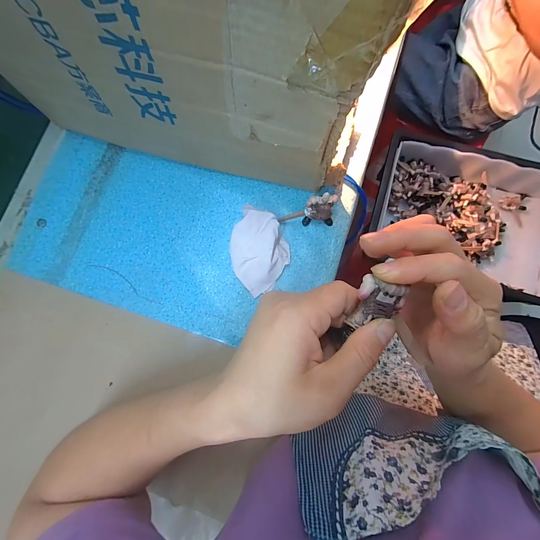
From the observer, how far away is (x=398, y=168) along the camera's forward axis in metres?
0.663

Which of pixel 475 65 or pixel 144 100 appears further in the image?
pixel 475 65

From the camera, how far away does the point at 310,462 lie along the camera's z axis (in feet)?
0.718

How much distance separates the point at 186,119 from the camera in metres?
0.269

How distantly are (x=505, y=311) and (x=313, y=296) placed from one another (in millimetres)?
1466

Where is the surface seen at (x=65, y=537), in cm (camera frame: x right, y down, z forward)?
(-13.4, 17.5, 17.1)

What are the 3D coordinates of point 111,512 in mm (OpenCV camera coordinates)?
(-115, 176, 190)

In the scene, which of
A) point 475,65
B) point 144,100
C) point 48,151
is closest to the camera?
point 144,100

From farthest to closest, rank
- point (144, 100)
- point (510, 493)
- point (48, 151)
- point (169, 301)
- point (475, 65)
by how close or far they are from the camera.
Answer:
point (475, 65) > point (48, 151) > point (169, 301) > point (144, 100) > point (510, 493)

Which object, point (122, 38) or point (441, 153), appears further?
point (441, 153)

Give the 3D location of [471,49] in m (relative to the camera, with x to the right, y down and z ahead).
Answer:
(0.436, -0.477, 0.564)

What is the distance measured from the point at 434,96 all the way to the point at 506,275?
447 mm

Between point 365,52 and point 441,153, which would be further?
point 441,153

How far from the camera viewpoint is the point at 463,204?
0.637 meters

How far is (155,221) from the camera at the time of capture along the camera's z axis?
0.345 metres

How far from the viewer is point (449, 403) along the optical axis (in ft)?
0.870

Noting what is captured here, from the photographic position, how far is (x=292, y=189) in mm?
350

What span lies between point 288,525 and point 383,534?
0.060 metres

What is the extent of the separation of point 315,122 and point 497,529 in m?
0.315

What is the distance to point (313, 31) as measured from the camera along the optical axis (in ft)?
0.534

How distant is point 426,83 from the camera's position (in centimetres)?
59.8

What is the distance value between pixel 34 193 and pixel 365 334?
0.463m

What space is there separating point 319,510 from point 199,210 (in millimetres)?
322
